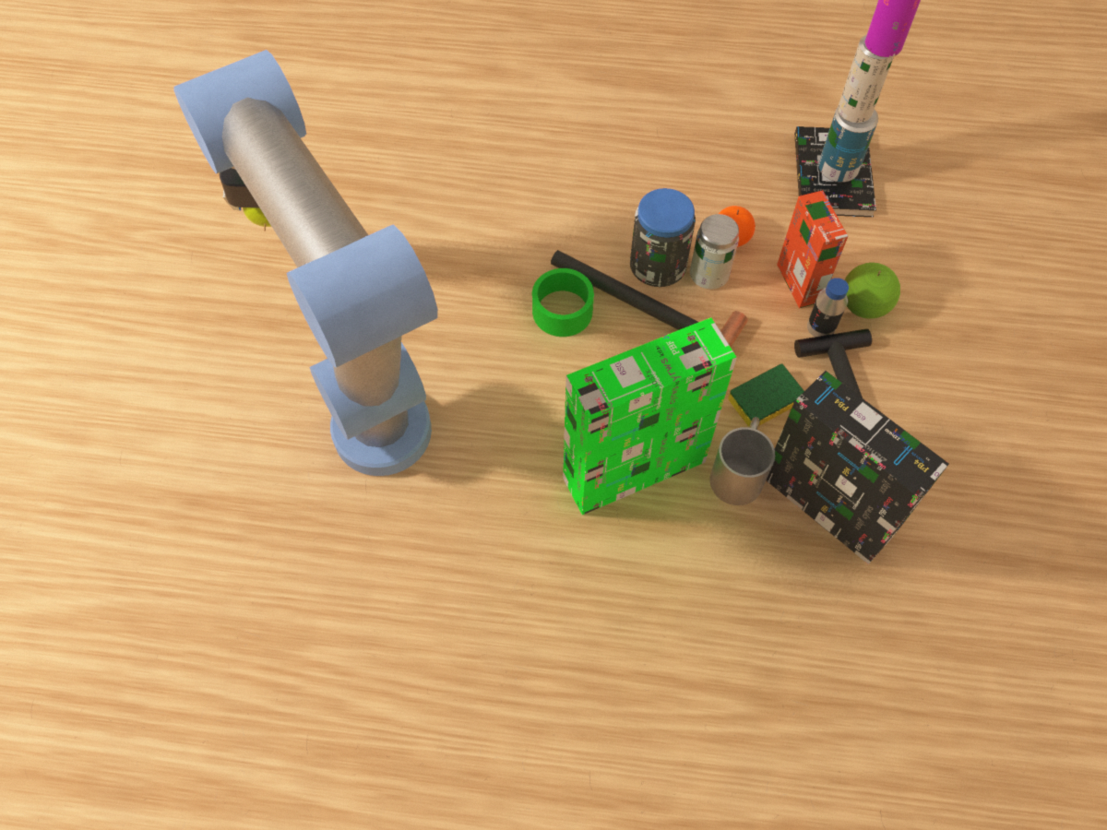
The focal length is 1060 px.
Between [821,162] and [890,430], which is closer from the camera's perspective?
[890,430]

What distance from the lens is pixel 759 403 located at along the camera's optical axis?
59.55 inches

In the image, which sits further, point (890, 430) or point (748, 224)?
point (748, 224)

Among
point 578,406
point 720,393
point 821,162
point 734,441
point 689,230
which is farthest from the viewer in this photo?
point 821,162

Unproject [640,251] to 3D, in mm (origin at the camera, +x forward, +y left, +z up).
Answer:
(1578, -130, 244)

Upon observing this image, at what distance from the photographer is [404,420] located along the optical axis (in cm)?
145.9

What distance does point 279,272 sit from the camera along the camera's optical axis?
1649 millimetres

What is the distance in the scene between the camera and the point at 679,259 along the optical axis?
1.582 metres

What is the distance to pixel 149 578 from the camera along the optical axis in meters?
1.411

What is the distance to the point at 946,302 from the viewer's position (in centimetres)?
162.8

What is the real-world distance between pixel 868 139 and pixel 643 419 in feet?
2.219

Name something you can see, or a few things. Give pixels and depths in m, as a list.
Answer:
- can (863, 85): 1.545 m

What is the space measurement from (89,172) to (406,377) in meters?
0.775

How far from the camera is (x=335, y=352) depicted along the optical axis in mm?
1034

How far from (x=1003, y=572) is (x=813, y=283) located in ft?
1.585

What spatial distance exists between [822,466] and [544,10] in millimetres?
1053

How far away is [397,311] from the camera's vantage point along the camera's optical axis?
1041mm

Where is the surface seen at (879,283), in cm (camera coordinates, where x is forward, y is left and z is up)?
(155.1, -47.7, 19.2)
